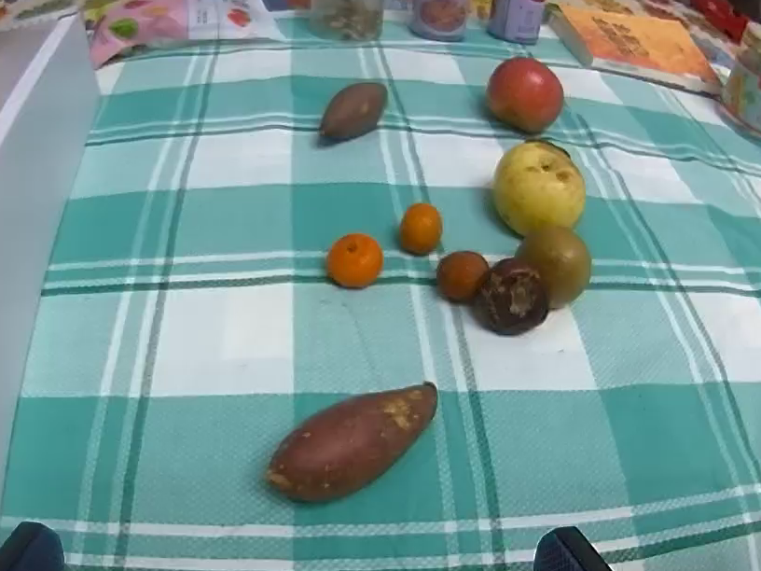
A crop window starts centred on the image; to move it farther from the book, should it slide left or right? left
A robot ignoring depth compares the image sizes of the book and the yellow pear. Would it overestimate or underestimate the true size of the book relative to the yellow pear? underestimate
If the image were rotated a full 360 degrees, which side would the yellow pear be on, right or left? right
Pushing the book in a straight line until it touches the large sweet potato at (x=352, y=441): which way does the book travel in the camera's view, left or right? left
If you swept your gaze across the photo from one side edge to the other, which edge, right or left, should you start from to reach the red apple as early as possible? right
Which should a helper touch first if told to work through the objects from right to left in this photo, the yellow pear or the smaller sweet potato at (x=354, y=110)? the yellow pear
